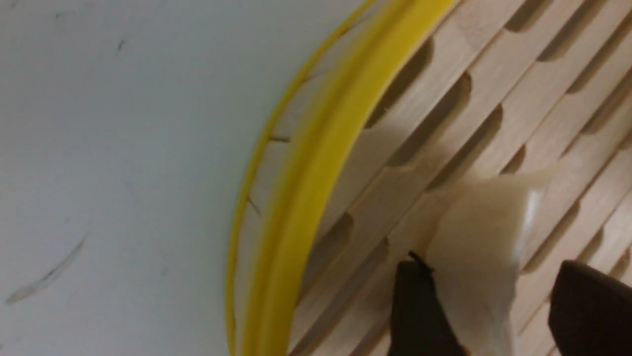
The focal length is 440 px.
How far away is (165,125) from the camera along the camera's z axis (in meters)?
0.134

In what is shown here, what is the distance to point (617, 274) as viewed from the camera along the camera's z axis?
0.492ft

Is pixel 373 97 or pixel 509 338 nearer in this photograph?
pixel 373 97

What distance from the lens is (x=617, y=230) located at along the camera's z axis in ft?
0.485

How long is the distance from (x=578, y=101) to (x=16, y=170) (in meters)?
0.166

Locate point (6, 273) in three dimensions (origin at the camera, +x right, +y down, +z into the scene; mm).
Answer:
(-88, 25, 126)

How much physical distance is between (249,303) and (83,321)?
79 mm

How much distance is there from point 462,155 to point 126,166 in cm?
9.8

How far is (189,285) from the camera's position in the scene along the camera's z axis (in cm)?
14.1

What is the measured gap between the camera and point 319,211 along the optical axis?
0.260ft

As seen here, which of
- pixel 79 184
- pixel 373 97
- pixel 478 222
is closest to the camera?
pixel 373 97

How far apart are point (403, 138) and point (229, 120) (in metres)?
0.055

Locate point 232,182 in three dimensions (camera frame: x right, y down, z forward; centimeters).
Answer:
(-2.7, 0.0, 14.2)

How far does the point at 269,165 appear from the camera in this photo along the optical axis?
0.439 feet

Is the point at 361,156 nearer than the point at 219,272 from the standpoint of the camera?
Yes

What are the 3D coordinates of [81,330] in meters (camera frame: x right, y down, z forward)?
(-0.071, 0.044, 0.134)

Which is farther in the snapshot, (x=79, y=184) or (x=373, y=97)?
(x=79, y=184)

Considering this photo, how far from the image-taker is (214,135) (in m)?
0.139

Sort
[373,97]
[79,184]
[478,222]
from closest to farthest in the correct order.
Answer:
[373,97] < [478,222] < [79,184]

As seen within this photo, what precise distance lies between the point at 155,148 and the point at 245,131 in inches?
1.08

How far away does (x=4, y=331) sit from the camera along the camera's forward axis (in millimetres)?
128

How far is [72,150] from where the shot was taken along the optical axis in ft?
0.420
